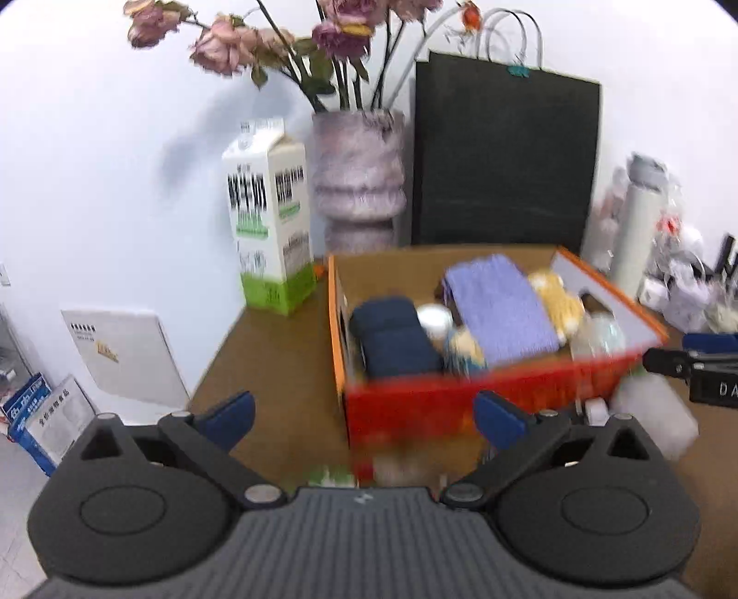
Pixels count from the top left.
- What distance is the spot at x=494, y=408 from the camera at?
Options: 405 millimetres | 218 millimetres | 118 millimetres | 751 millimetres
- 118 millimetres
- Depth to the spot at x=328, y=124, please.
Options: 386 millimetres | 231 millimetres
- 386 millimetres
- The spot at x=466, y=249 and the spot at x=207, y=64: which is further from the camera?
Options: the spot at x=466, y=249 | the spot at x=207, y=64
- the spot at x=466, y=249
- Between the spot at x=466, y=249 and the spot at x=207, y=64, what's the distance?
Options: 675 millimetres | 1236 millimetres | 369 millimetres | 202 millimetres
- 369 millimetres
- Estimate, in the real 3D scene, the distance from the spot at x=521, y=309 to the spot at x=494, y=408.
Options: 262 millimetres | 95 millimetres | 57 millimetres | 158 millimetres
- 262 millimetres
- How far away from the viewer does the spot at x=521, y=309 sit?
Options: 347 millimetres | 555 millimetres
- 347 millimetres
